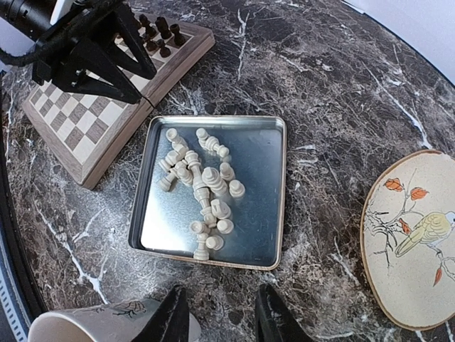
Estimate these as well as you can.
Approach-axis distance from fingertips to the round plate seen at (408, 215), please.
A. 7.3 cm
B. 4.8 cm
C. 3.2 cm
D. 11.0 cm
D
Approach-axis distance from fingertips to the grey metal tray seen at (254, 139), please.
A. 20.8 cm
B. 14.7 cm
A
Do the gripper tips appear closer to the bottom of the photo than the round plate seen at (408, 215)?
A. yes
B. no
A
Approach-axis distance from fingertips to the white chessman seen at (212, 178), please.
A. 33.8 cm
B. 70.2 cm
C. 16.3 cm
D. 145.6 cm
C
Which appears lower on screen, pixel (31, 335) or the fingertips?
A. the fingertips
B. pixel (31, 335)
B
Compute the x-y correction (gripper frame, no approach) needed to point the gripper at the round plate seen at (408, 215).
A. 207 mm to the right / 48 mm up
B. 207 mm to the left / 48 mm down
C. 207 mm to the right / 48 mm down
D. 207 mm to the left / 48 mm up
C
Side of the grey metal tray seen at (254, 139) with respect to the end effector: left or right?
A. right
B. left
A
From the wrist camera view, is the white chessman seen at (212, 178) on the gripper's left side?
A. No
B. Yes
B
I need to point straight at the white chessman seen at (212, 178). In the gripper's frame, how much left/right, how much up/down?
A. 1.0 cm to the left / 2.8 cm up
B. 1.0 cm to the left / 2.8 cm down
B
